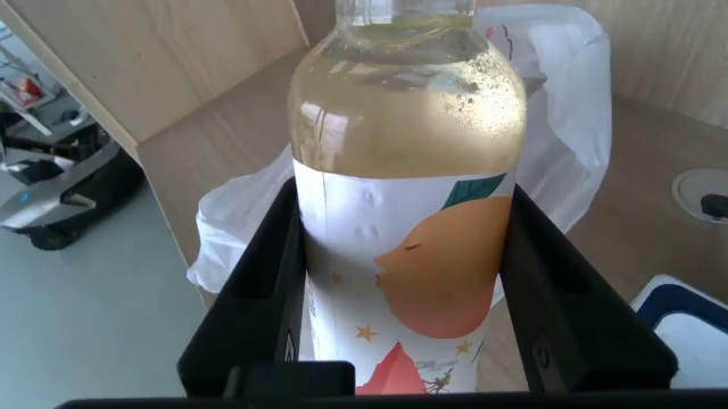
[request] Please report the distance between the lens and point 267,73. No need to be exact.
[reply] about 0.61m
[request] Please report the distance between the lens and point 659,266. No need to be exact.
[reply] about 0.29m
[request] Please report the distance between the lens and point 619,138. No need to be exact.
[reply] about 0.38m
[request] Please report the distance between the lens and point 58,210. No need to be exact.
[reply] about 1.47m
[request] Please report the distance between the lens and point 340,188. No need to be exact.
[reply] about 0.09m
